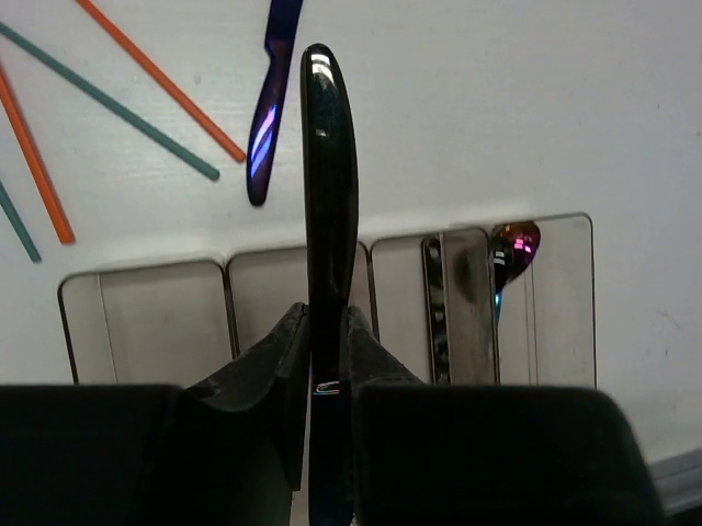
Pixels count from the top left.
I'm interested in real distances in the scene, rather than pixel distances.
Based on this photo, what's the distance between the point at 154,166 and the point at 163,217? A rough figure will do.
approx. 32 millimetres
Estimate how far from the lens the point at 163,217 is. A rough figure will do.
approx. 267 millimetres
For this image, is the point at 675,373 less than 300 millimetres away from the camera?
nope
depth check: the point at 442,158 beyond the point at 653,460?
nope
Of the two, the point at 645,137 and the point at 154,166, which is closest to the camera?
the point at 154,166
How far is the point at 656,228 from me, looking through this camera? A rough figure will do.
approx. 372 millimetres
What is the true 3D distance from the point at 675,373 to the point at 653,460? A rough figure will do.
approx. 86 millimetres
